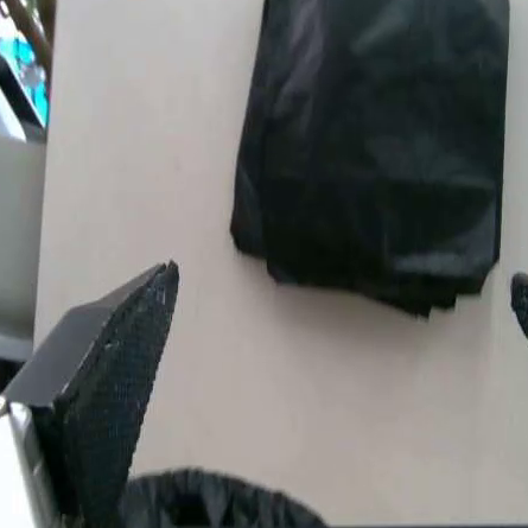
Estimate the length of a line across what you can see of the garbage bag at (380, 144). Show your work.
Real span ≈ 33.6 cm
Edges: (241, 139), (502, 150)
Span in the image = sqrt((502 - 241)^2 + (150 - 139)^2) = 261 px
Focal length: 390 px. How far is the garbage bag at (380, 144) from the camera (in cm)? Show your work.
Distance = focal length * real span / span in the image = 390 * 33.6 / 261 = 50.2 cm
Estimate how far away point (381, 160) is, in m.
0.460
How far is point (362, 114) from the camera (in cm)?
46.4
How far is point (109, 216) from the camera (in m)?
0.658
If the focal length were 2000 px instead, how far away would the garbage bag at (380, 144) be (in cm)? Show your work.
Distance = focal length * real span / span in the image = 2000 * 33.6 / 261 = 257.5 cm
